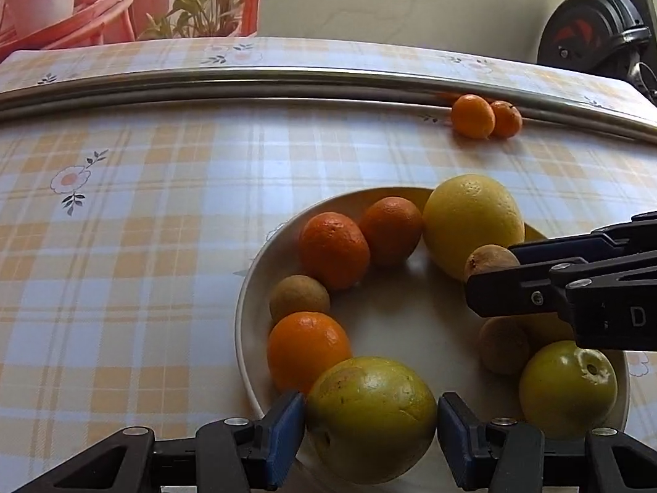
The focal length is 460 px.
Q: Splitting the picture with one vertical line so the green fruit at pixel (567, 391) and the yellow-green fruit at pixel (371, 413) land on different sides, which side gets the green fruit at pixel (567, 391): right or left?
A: right
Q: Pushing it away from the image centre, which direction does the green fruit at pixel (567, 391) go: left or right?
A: right
